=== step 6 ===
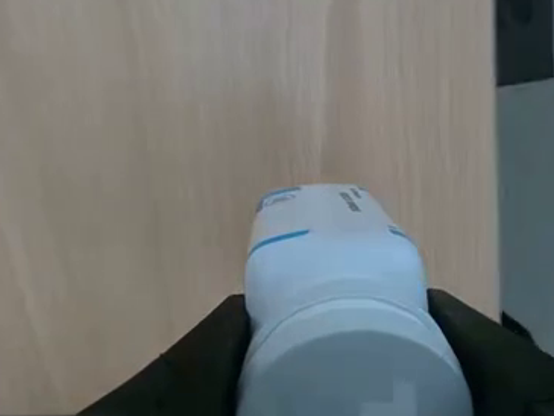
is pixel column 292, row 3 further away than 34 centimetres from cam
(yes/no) No
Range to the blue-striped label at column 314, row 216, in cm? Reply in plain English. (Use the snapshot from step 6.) Looks like 10.7 centimetres.
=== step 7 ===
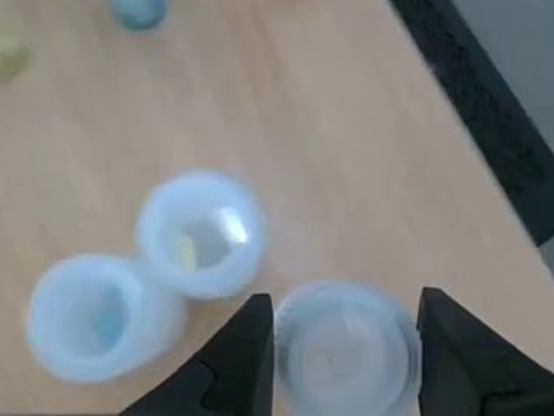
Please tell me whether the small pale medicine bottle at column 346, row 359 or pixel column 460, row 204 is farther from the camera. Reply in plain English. Pixel column 460, row 204, it's more distant.
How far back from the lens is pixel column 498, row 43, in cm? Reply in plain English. It's 114.3 centimetres away.
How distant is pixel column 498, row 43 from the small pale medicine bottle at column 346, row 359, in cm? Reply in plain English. Just about 123.4 centimetres.
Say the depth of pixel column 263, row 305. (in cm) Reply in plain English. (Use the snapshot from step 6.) About 9.3 centimetres.
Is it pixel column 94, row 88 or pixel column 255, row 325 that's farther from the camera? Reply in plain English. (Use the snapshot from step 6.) I'd go with pixel column 94, row 88.
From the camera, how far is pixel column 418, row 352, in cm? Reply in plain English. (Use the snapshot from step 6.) About 7.3 centimetres from the camera.
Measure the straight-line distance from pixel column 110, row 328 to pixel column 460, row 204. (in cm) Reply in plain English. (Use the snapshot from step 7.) Looks like 13.7 centimetres.
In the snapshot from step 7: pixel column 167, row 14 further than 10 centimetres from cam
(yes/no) Yes
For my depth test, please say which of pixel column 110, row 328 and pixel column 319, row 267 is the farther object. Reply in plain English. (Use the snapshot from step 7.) Pixel column 319, row 267 is deeper.
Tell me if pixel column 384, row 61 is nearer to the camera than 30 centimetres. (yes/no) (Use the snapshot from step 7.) Yes
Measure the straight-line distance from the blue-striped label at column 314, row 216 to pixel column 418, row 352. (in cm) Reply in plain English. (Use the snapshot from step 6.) Best guess: 4.2 centimetres.
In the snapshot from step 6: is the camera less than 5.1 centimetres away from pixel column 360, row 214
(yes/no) No
